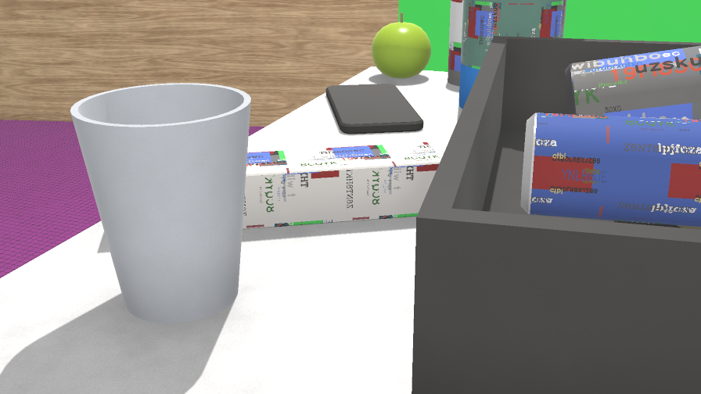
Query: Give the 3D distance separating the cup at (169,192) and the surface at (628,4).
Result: about 72.0 cm
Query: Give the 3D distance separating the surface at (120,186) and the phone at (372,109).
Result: about 36.9 cm
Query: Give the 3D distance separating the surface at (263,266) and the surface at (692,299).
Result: about 21.3 cm
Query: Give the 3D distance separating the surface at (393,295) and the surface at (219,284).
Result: about 8.2 cm
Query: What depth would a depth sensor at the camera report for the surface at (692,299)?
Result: about 24.0 cm
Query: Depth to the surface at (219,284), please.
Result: about 33.7 cm
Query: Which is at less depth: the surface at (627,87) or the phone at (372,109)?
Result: the surface at (627,87)
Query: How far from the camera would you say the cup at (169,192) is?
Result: about 30.4 cm
